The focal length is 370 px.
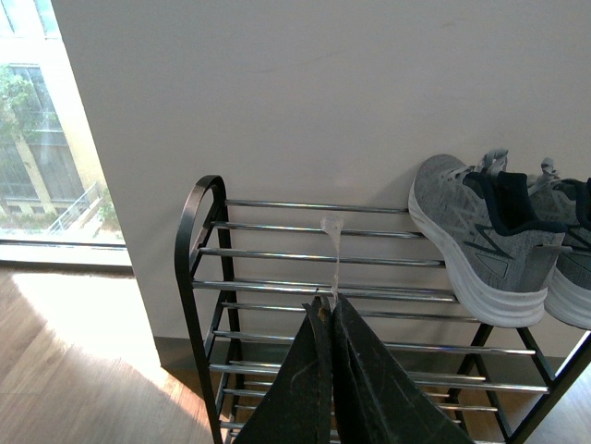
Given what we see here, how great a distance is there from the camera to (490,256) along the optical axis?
0.320 m

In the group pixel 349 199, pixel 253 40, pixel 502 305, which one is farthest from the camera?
pixel 349 199

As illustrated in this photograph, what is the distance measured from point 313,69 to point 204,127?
162mm

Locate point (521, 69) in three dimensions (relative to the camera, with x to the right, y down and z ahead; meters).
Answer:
(0.269, -0.187, 0.435)

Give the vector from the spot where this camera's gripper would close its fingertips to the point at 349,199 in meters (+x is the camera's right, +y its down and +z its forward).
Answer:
(0.071, -0.062, 0.439)

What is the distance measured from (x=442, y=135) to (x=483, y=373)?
441mm

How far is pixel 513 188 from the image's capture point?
1.133 feet

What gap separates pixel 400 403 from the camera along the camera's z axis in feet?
0.205

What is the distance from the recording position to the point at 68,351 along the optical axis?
3.100 feet

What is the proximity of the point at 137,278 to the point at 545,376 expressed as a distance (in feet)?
2.128

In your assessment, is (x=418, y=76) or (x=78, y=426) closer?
(x=418, y=76)

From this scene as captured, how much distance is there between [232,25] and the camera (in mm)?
420

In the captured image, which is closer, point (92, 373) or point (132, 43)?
point (132, 43)

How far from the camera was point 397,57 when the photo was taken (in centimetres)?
43.4

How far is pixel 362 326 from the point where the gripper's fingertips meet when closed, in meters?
0.019

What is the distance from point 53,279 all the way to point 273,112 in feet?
3.595

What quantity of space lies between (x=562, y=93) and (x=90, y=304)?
47.67 inches

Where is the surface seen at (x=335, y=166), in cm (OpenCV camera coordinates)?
(5.7, -8.4, 51.5)

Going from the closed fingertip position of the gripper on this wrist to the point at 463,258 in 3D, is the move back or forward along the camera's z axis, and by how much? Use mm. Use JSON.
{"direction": "forward", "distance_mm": 251}

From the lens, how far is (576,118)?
465 mm

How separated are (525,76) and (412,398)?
50.1 centimetres

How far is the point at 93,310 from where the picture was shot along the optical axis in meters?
1.077

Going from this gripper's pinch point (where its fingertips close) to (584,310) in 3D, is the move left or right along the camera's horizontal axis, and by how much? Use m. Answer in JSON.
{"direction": "right", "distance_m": 0.242}

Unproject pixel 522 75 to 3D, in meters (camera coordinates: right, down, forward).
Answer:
(0.273, -0.182, 0.439)

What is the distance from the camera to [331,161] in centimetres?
51.2

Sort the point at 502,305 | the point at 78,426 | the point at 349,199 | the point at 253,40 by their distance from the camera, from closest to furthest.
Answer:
1. the point at 502,305
2. the point at 253,40
3. the point at 349,199
4. the point at 78,426

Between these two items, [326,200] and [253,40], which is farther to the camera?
[326,200]
